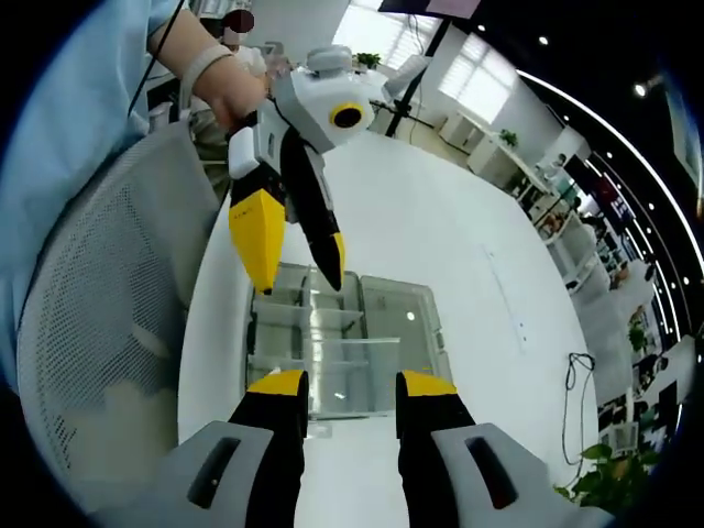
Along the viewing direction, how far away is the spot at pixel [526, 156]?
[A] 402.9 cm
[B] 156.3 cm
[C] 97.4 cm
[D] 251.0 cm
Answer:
A
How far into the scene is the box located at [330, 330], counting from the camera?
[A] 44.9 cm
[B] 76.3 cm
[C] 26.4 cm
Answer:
C
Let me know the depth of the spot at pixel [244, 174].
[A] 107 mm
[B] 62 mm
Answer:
A
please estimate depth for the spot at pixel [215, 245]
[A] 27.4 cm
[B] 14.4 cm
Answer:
A
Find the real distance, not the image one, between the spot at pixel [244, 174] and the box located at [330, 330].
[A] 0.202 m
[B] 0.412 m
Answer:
A
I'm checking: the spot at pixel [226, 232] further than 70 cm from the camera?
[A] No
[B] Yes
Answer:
A
